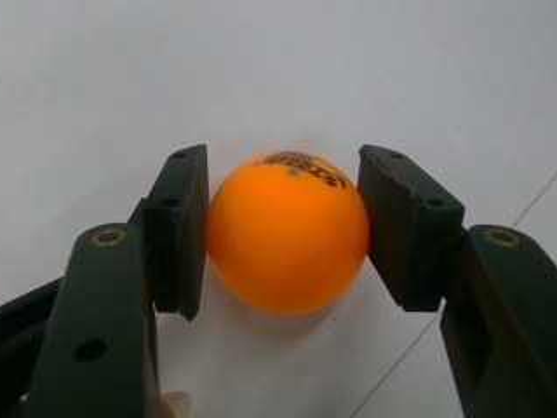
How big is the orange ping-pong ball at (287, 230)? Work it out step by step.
True size ≈ 3.7 cm
Opposite edges: (287, 152), (287, 314)
Size in pixels = 314 - 152 = 162 px
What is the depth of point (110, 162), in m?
0.12
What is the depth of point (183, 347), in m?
0.10
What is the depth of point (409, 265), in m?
0.08
